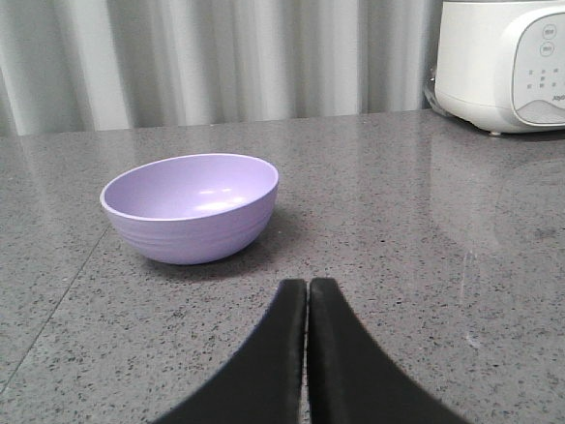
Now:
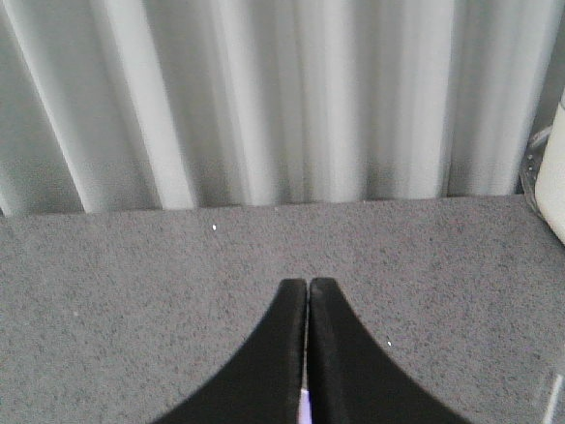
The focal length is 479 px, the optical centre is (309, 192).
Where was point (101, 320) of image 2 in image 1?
[35, 181]
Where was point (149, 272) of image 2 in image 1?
[85, 158]
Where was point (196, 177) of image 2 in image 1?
[134, 97]
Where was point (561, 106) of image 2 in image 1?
[445, 1]
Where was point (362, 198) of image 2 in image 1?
[291, 118]
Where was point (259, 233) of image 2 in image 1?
[195, 136]
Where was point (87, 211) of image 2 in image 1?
[21, 133]
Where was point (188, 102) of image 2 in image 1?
[127, 18]
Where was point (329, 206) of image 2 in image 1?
[261, 122]
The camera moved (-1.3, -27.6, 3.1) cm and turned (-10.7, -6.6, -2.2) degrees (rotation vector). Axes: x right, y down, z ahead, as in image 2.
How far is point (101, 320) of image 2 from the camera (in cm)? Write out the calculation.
Match in image 1: (35, 181)
Lens distortion: small
Without the rotation = (35, 181) rotated by (10.7, 6.6, 2.2) degrees = (101, 84)
Shift in y = 84 - 320 = -236 px
Pixels from centre = 84 - 192 = -108 px
Depth = (focal length × move down - pixels from centre × move ahead) / shift = (479 × (-27.6) - (-108) × 3.1) / (-236) = (-13220.4 - (-334.8)) / (-236) = -12885.6 / (-236) = 54.6 cm
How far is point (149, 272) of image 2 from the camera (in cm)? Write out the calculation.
Match in image 1: (85, 158)
Lens distortion: small
Without the rotation = (85, 158) rotated by (10.7, 6.6, 2.2) degrees = (146, 62)
Shift in y = 62 - 272 = -210 px
Pixels from centre = 62 - 192 = -130 px
Depth = (focal length × move down - pixels from centre × move ahead) / shift = (479 × (-27.6) - (-130) × 3.1) / (-210) = (-13220.4 - (-403)) / (-210) = -12817.4 / (-210) = 61.0 cm
